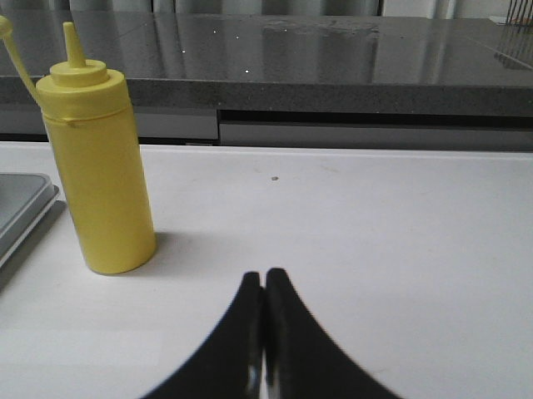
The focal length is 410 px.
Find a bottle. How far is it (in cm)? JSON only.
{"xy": [100, 183], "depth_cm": 30.6}
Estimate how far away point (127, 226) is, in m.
0.336
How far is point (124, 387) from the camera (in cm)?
26.4
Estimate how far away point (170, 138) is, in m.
0.601
